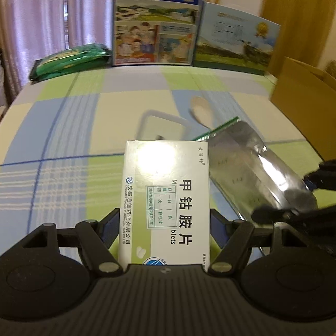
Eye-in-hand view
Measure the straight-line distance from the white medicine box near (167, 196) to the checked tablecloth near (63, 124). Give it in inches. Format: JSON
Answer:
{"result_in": 9.5}
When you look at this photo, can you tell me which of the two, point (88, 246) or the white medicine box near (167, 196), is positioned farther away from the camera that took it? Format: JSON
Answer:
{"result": "white medicine box near (167, 196)"}
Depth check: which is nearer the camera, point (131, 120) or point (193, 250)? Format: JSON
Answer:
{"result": "point (193, 250)"}
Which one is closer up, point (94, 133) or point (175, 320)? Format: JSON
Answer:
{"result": "point (175, 320)"}
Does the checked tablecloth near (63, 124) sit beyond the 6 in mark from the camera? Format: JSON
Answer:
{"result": true}
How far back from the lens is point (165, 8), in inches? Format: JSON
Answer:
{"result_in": 13.7}
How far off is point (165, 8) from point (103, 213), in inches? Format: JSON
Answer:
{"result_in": 18.3}
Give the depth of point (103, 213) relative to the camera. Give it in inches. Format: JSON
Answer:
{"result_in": 7.9}
